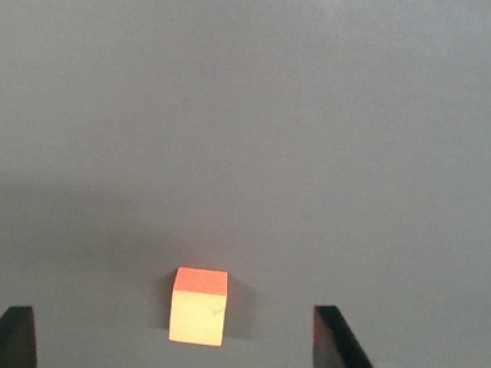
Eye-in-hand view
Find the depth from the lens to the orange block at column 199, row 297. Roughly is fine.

Somewhere near 52 centimeters.

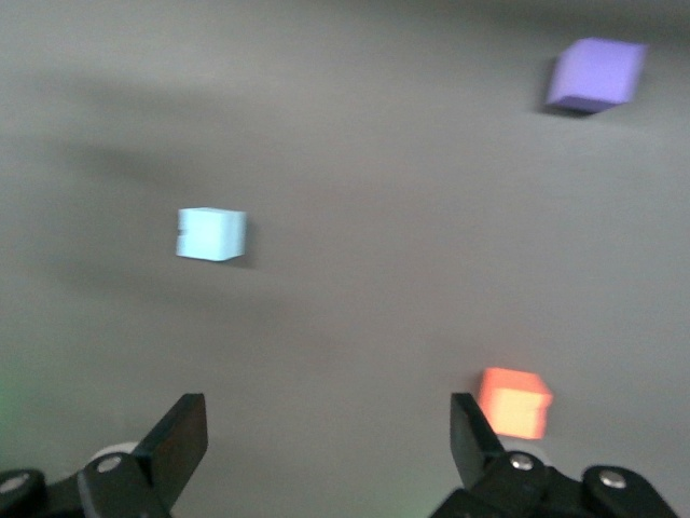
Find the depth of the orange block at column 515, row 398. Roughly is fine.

Somewhere near 52 centimeters.

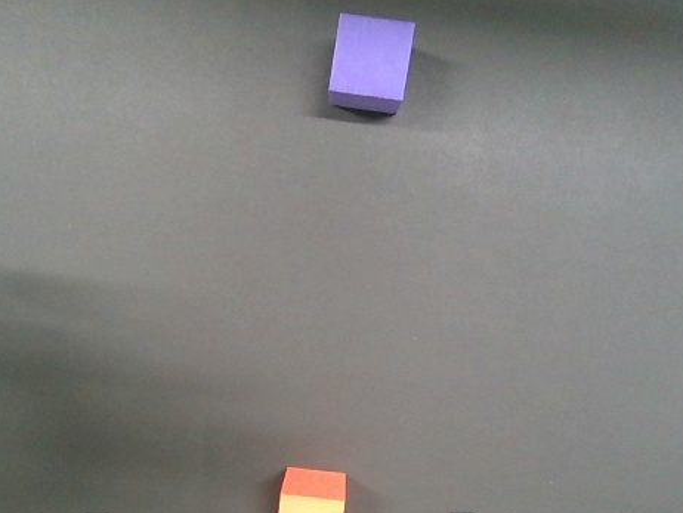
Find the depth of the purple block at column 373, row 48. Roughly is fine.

Somewhere near 45 centimeters.

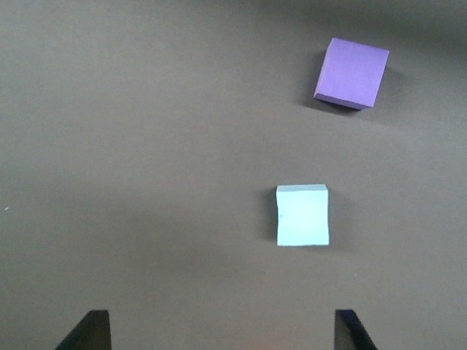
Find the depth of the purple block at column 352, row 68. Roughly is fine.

Somewhere near 40 centimeters.

